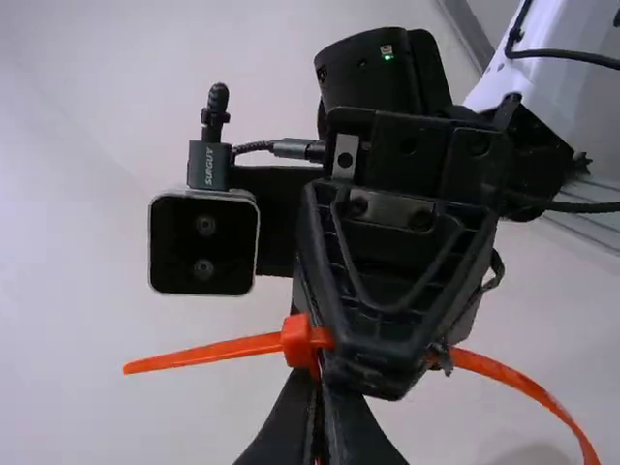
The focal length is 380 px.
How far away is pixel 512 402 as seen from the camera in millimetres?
549

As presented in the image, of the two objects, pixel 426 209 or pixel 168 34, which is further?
pixel 168 34

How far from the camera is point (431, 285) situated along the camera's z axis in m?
0.09

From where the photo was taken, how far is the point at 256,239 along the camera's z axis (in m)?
0.16

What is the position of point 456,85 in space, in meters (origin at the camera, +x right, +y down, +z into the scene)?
(0.312, -0.340, 0.849)

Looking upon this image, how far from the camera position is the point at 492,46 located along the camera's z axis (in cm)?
80.3

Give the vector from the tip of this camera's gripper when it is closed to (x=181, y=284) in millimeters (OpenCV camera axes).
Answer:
(-57, -15, 61)

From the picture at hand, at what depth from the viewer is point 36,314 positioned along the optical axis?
1.745 feet

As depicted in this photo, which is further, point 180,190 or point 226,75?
point 226,75

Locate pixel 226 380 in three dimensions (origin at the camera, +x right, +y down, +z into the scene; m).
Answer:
(-0.183, 0.285, 0.746)

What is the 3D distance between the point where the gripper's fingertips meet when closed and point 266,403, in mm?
780

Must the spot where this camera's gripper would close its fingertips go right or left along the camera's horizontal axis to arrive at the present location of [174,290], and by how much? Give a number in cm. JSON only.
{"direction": "left", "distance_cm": 6.0}

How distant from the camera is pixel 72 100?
0.83 meters

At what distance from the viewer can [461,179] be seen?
132 mm

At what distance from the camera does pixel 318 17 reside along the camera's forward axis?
0.79 metres

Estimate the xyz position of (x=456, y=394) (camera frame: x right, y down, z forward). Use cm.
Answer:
(22.9, 26.3, 62.3)

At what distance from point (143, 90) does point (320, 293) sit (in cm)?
90.1

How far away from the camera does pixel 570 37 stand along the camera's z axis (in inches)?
9.96

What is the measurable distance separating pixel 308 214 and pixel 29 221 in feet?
2.24

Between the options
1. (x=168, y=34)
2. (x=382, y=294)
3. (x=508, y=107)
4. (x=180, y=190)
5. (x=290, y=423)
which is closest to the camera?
(x=290, y=423)

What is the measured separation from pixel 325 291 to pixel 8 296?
611mm

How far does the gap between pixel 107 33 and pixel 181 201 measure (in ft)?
2.83

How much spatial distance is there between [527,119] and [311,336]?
0.722 feet

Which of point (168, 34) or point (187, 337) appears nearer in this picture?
point (187, 337)

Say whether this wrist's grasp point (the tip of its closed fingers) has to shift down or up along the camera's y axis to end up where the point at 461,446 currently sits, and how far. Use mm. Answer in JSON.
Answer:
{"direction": "down", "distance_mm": 274}

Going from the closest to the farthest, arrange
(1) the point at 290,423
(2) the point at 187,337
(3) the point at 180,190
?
1. (1) the point at 290,423
2. (3) the point at 180,190
3. (2) the point at 187,337

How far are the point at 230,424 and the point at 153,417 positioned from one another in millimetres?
158
